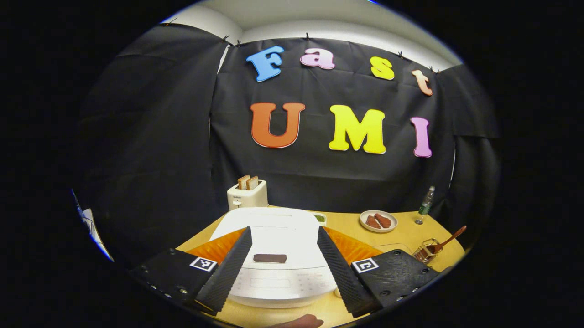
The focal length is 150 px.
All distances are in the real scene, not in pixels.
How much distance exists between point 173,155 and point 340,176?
34.08 inches

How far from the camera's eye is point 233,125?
73.9 centimetres

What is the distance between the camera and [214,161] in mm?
775

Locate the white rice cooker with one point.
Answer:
[273, 228]

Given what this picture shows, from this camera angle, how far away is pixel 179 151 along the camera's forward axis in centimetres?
57.2

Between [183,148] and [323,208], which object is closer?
[183,148]

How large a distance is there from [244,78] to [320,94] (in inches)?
18.94

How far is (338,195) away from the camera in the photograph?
0.749 m

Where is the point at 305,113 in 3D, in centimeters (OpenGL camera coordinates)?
(7.6, 32.1, -72.0)

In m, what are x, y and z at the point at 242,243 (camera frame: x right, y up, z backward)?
(-0.043, -0.078, -0.109)

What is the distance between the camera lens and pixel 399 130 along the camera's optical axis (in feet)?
2.093

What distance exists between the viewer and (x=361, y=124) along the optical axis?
0.684 metres

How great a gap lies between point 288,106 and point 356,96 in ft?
1.263

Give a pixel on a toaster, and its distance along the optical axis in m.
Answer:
(247, 193), 0.491 m

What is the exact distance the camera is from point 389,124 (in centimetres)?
64.8

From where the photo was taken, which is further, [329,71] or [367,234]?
[329,71]

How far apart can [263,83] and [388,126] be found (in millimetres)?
775

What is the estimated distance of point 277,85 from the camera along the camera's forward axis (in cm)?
71.8
